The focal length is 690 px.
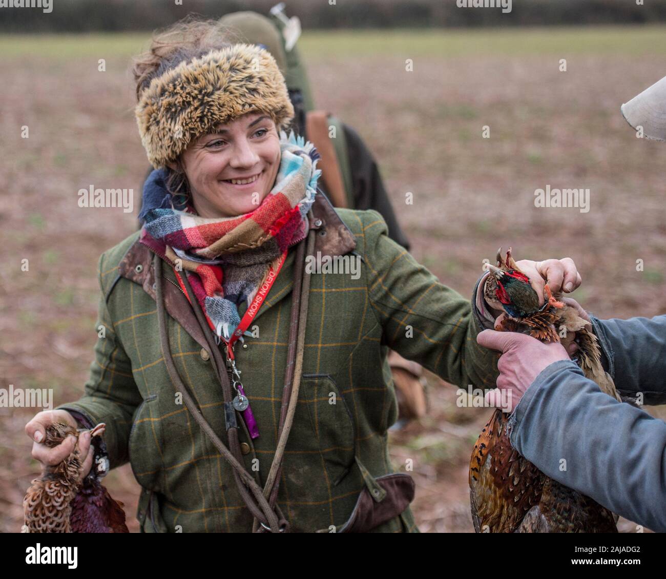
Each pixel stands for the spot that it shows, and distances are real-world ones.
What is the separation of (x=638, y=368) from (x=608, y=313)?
499cm

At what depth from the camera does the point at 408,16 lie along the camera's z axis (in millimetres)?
38406

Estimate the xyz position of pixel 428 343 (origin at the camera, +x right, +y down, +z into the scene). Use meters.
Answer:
(0.35, 0.20, 2.52)

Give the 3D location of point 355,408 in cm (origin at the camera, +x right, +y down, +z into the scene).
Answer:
(9, 45, 258)

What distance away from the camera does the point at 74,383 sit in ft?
20.2

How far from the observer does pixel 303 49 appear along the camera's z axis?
2817 cm

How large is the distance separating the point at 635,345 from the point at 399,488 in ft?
3.37

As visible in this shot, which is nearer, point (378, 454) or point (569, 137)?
point (378, 454)

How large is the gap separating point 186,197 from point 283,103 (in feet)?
1.78

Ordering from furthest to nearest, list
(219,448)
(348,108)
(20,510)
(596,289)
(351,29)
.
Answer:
(351,29), (348,108), (596,289), (20,510), (219,448)

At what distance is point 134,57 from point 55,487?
1.69 meters

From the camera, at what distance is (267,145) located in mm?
2611

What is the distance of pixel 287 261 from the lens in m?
2.59

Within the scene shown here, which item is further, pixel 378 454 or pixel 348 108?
pixel 348 108

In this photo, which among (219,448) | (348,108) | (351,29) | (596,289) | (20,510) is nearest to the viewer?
(219,448)

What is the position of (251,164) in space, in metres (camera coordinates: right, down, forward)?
(-0.30, -0.46, 2.54)

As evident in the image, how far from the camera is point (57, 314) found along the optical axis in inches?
301

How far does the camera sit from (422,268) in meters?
2.60

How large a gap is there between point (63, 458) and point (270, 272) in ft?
3.26

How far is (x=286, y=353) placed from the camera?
2512 mm

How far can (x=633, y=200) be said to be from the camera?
10.5 m

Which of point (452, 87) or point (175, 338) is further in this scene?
point (452, 87)

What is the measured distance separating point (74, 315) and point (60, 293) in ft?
2.16
